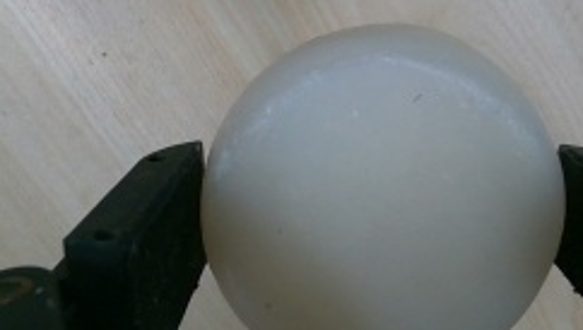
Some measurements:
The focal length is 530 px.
(1) From this vantage point, how far off is pixel (83, 73)?
Solution: 17.5cm
(2) Which is further into the scene, pixel (492, 99) or pixel (218, 25)?
Solution: Pixel (218, 25)
(3) Which of the two, pixel (364, 85) or pixel (574, 119), is further from the camera?
Solution: Pixel (574, 119)
(4) distance pixel (364, 85) and pixel (218, 25)
Solution: 10.7cm
(5) How far are pixel (574, 119) and pixel (492, 99) from each other?
Solution: 12.4cm
(6) Let me check the distance from pixel (268, 162) to pixel (362, 321).
Solution: 2.9cm
